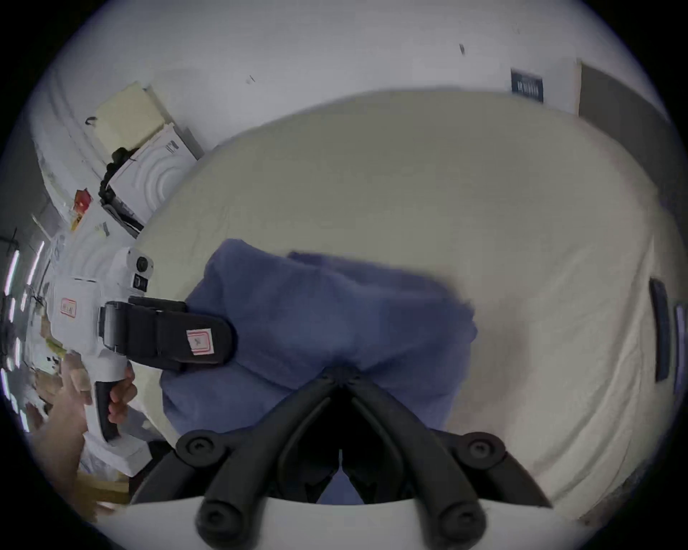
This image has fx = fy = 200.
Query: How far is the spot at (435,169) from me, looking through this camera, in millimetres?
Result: About 234 mm.
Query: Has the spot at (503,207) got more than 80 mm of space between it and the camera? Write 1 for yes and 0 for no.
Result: 1
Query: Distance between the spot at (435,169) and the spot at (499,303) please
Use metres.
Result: 0.193 m or so.
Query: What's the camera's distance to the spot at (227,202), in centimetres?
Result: 36.2 cm or so.
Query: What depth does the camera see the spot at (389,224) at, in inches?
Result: Roughly 8.1 in from the viewpoint.
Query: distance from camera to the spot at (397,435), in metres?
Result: Approximately 0.051 m.
